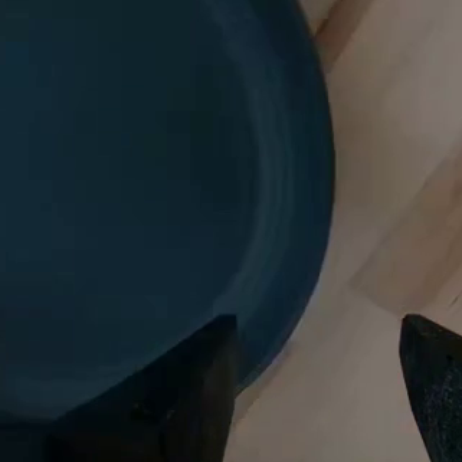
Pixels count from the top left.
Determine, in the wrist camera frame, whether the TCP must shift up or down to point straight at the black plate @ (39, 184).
Looks like up.

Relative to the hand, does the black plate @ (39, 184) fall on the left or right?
That's left.

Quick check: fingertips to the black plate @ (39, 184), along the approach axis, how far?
It's 2.3 inches.

